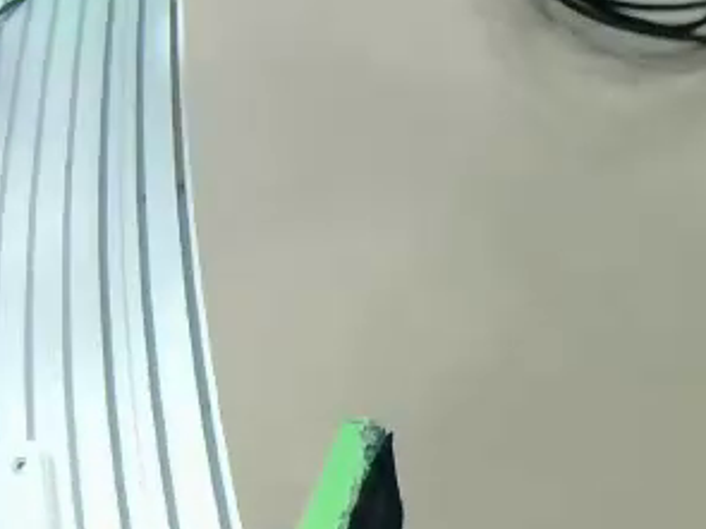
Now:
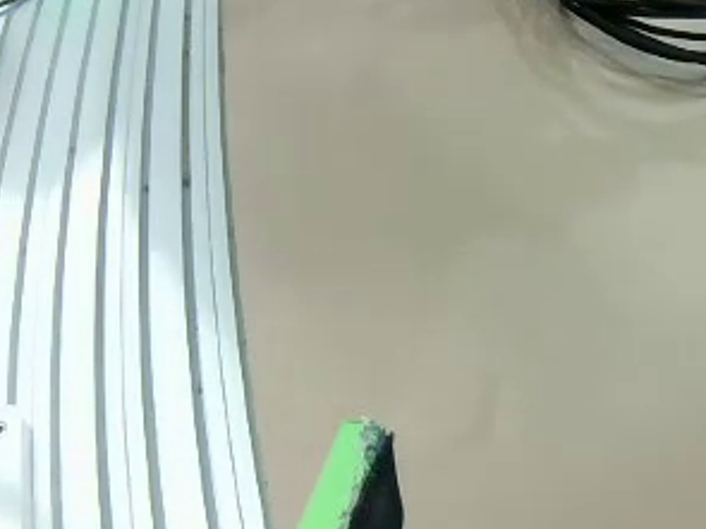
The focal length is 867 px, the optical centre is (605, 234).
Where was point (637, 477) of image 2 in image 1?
[609, 513]
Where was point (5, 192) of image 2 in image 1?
[9, 216]
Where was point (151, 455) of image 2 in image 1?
[167, 475]
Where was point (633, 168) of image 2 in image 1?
[606, 163]
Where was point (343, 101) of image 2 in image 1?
[304, 116]
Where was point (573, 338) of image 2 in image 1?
[542, 365]
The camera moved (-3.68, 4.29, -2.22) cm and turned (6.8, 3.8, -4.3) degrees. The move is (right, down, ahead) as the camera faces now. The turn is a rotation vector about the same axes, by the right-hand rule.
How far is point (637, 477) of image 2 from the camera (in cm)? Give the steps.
Same point in image 1: (609, 513)
Lens distortion: too large to triangulate
Depth ≈ 29.4 cm
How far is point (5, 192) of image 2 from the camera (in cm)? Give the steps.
Same point in image 1: (9, 216)
Lens distortion: too large to triangulate
Depth ≈ 51.0 cm
